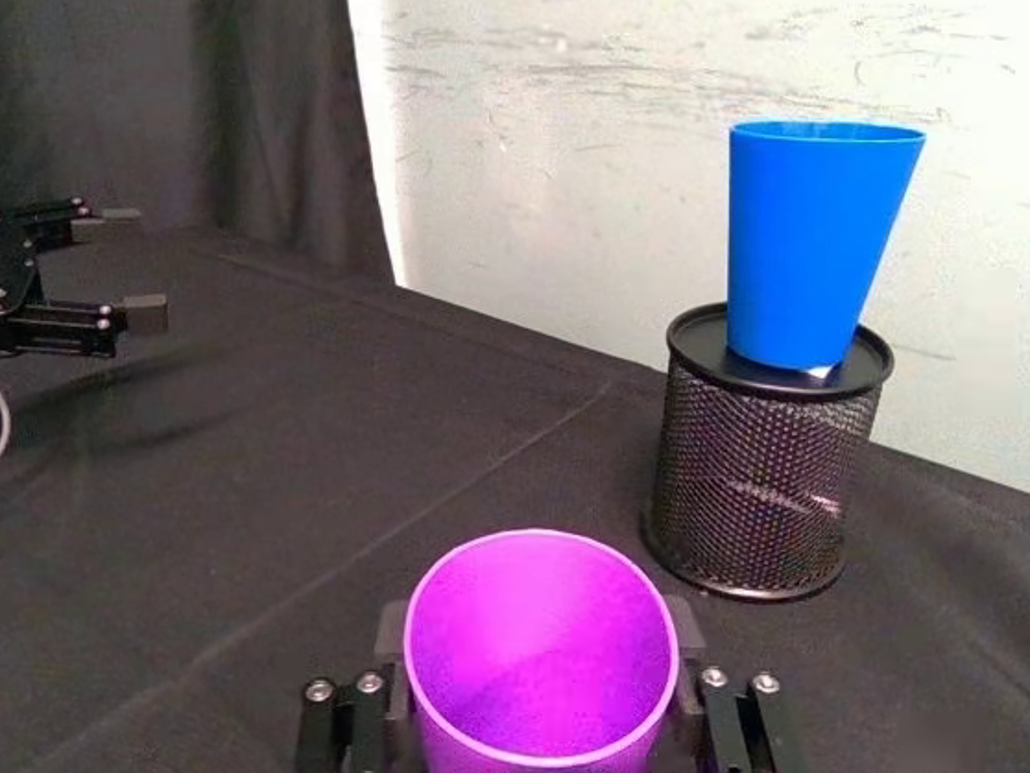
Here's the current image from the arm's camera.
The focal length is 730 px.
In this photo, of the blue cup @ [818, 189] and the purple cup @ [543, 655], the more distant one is the blue cup.
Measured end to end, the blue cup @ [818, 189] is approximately 91 mm.
